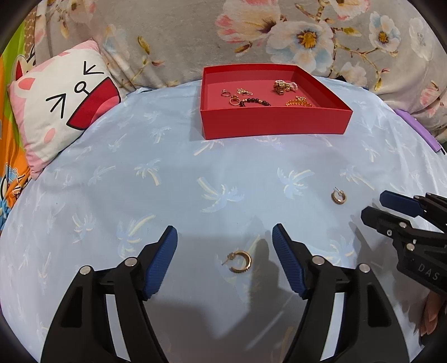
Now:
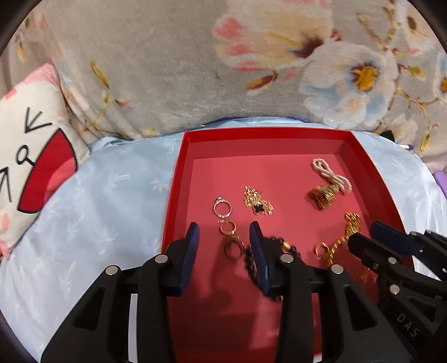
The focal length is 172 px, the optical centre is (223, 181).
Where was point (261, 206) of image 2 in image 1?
[246, 92]
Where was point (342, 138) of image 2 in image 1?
[293, 70]
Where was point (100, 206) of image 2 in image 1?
[148, 108]
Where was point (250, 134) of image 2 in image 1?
[238, 68]
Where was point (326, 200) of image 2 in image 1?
[280, 87]
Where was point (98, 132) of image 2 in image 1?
[132, 87]
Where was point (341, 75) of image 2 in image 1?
[291, 40]
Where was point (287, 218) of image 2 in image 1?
[260, 96]
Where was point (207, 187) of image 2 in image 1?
[217, 90]
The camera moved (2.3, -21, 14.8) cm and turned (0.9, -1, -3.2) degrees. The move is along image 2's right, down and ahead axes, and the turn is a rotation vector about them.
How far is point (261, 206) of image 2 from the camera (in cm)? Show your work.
In image 1: (246, 92)
Lens distortion: too large to triangulate
Depth ≈ 18.8 cm
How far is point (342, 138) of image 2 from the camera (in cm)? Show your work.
In image 1: (293, 70)
Lens distortion: too large to triangulate
Depth ≈ 20.9 cm
